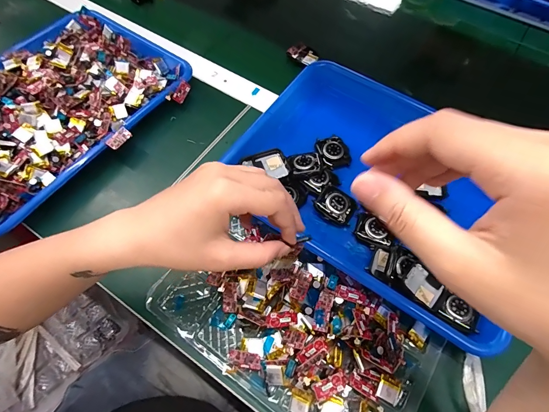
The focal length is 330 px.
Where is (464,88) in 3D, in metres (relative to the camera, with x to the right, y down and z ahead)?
(0.608, -0.375, 1.051)

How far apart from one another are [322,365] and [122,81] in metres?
0.42

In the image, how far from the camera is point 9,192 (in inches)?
14.68

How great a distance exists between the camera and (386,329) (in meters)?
0.30

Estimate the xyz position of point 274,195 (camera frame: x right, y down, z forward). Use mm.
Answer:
(0, -7, 221)

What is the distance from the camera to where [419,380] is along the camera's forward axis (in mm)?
297

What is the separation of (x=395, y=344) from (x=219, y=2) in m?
1.51

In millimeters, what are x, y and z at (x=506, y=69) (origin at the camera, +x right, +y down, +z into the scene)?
(642, -378, 910)

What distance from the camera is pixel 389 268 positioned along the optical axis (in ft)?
1.06

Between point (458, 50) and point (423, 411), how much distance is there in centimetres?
104.4

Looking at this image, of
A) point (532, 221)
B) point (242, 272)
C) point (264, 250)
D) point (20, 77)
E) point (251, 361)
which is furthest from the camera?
point (20, 77)

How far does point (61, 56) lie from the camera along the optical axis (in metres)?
0.48

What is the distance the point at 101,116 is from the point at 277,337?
1.128 feet

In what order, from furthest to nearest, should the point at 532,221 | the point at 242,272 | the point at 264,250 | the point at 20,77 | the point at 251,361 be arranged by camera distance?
1. the point at 20,77
2. the point at 242,272
3. the point at 251,361
4. the point at 264,250
5. the point at 532,221

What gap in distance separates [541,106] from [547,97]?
0.03 metres

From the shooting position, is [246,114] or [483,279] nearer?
[483,279]

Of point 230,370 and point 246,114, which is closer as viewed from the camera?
point 230,370

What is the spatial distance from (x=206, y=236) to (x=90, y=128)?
0.30 metres

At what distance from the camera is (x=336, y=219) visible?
0.35 meters

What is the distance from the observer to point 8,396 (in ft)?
2.23

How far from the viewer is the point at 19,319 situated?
26.2 cm

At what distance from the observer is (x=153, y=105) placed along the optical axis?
428 mm
